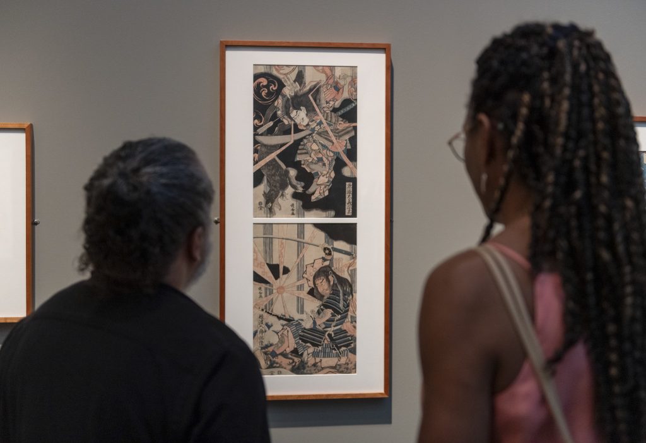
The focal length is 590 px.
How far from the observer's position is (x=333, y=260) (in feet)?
6.23

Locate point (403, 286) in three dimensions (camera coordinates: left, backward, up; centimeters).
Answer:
(-27, -194, -22)

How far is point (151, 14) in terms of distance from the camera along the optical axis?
1.88 metres

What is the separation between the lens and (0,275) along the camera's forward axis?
6.09ft

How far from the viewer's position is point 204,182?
0.91m

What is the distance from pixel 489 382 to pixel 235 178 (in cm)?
135

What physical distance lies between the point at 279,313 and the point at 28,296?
2.61ft

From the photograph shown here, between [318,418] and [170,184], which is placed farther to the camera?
[318,418]

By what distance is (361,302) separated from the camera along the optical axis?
1.90 meters

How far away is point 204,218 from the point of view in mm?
914

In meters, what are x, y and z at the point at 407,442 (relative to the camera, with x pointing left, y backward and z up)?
(-0.28, -1.95, -0.73)

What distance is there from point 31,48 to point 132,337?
142 cm

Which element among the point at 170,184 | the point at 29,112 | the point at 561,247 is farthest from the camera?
the point at 29,112

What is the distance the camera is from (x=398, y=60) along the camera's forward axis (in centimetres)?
193

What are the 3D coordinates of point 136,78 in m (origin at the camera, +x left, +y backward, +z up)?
(0.60, -1.88, 0.46)

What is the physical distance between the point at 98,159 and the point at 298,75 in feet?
2.27

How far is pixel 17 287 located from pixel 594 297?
5.78 ft

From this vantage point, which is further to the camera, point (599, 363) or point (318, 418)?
point (318, 418)

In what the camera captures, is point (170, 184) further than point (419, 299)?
No

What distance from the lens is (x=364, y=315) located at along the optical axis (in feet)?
6.26

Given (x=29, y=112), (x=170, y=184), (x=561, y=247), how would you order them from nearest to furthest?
(x=561, y=247) < (x=170, y=184) < (x=29, y=112)

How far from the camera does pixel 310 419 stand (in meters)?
1.93

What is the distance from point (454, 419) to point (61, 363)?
54 cm
